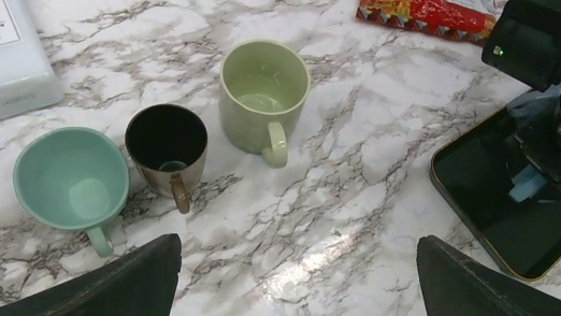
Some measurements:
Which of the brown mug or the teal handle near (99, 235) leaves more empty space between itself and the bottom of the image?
The brown mug.

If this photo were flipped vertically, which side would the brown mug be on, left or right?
Left.

